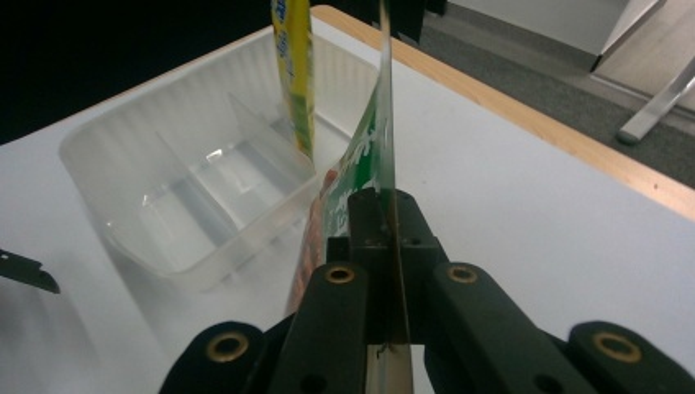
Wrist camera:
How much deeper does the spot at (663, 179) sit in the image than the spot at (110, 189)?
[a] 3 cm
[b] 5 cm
[b]
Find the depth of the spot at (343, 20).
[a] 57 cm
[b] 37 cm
[a]
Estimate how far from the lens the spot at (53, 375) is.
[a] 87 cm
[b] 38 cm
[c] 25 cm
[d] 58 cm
[c]
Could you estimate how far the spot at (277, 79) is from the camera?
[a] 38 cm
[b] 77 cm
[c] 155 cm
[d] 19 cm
[a]
